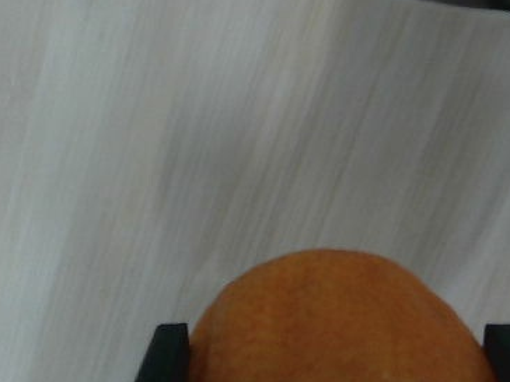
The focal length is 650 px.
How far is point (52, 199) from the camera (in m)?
0.19
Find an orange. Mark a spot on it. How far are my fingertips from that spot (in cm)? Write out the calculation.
Where the fingertips would meet: at (333, 354), depth ≈ 16.0 cm
Orange: at (327, 353), depth ≈ 12.0 cm
Ahead = object depth − fingertip depth = 12.0 − 16.0 = -4.0 cm
Right of the fingertips ≈ -0.4 cm
Down from the fingertips ≈ -1.5 cm
Total distance = √(ahead² + right² + down²) = √((-4.0)² + (-0.4)² + (-1.5)²) = 4.3 cm
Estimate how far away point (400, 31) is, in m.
0.19
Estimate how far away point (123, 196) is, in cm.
19.6
